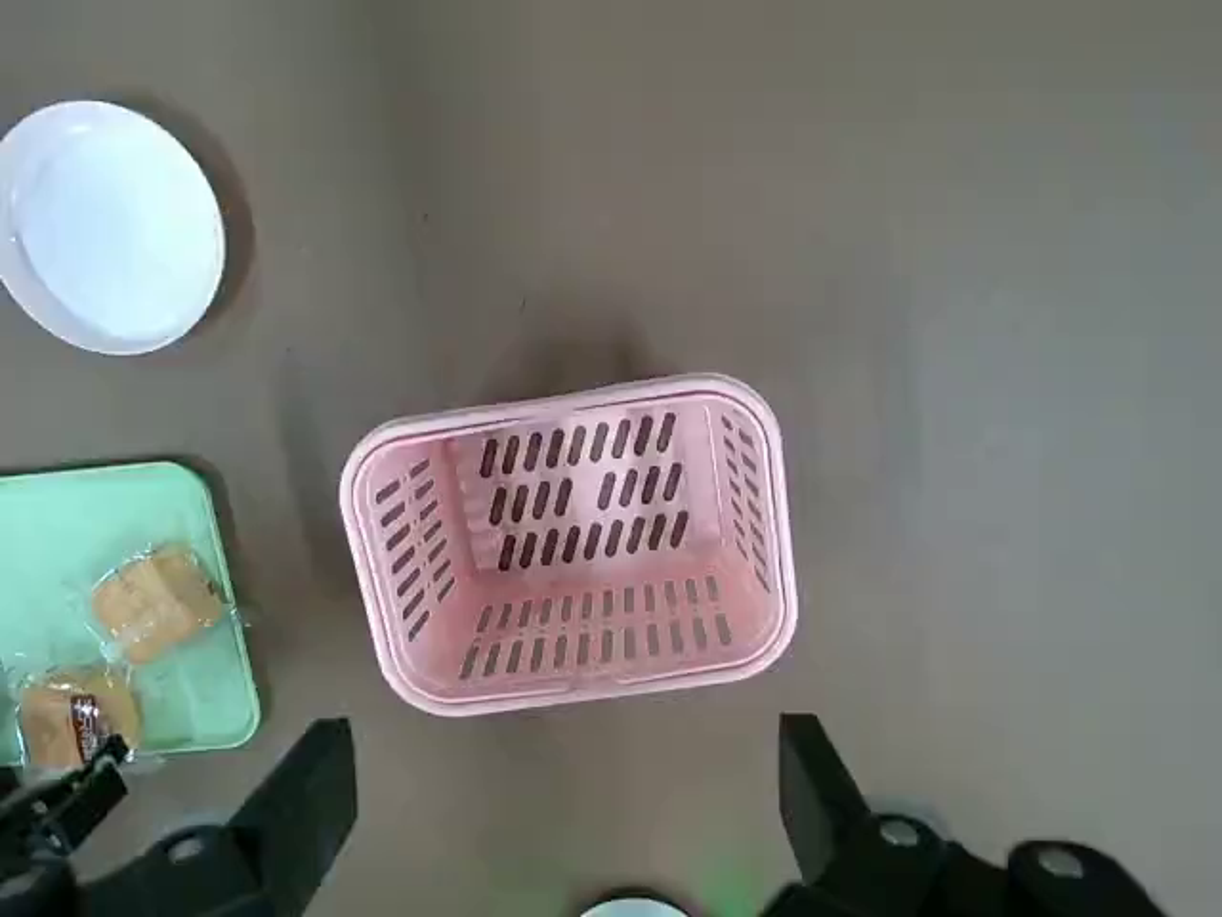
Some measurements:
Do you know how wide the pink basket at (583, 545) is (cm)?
Somewhere near 27.4 cm.
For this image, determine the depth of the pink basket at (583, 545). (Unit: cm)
The pink basket at (583, 545) sits about 62.4 cm away.
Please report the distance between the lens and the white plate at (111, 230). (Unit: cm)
Looks like 57.4 cm.
